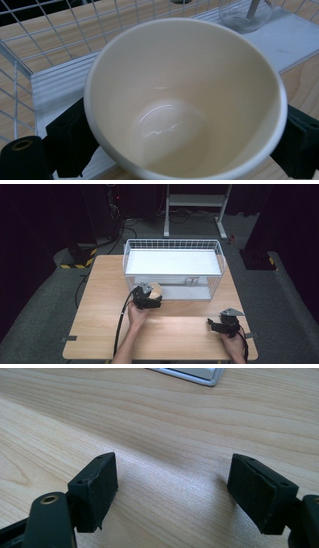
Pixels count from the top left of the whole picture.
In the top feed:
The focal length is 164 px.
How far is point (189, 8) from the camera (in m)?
0.308
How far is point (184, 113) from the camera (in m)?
0.131
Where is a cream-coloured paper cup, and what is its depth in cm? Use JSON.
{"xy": [184, 101], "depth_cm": 13.4}
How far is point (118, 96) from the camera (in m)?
0.095
